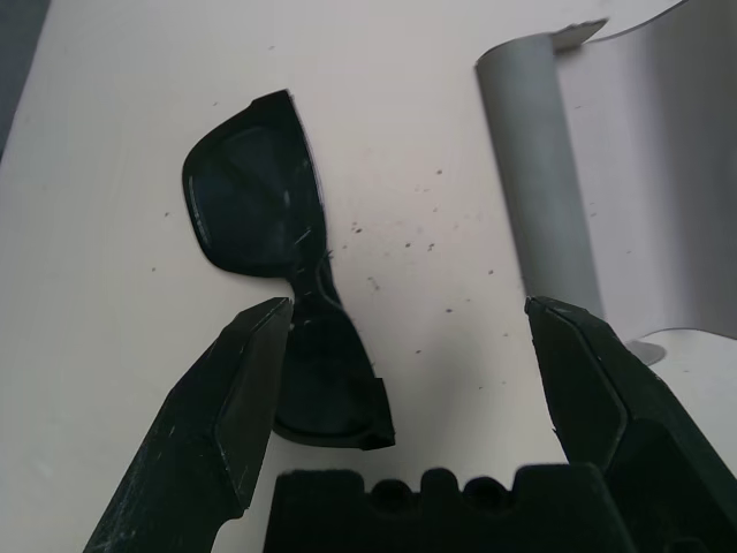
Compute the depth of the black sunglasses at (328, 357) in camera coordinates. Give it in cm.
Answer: 18.3 centimetres
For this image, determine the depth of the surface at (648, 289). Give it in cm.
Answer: 23.0 centimetres
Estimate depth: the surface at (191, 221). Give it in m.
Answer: 0.172 metres
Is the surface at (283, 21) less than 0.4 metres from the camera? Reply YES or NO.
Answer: YES
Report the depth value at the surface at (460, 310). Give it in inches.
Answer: 8.1 inches
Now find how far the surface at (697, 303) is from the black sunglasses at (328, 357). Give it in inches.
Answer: 7.3 inches
